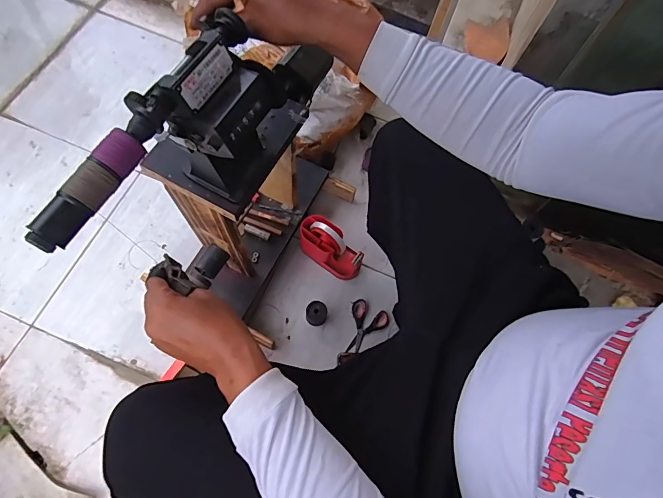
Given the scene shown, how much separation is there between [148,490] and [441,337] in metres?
0.39

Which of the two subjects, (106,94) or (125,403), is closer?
(125,403)

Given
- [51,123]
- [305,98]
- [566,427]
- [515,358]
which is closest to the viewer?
[566,427]

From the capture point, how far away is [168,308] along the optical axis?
0.42 m

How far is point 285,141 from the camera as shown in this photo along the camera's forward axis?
565 millimetres

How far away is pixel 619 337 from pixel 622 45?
53.3 centimetres

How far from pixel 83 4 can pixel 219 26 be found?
1078 mm

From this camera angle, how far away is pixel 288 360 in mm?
830

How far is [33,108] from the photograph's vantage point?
3.284 feet

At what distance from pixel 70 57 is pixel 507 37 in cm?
118.8

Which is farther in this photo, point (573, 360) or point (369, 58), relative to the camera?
point (369, 58)

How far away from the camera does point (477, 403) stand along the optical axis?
42.5 cm

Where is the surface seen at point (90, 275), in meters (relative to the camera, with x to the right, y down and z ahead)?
(-0.524, 0.058, 0.871)

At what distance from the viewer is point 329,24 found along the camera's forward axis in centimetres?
41.5

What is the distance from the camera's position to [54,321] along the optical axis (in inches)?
32.53

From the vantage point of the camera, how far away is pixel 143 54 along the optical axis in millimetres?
1082

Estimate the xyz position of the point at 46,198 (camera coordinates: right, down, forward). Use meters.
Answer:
(-0.662, -0.118, 0.930)

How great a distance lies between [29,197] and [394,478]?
976 mm

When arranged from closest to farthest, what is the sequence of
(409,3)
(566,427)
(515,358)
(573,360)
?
(566,427)
(573,360)
(515,358)
(409,3)

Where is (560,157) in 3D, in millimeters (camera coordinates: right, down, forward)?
(220, -87, 384)

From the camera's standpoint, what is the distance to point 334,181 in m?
0.93

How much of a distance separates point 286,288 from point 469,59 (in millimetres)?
590
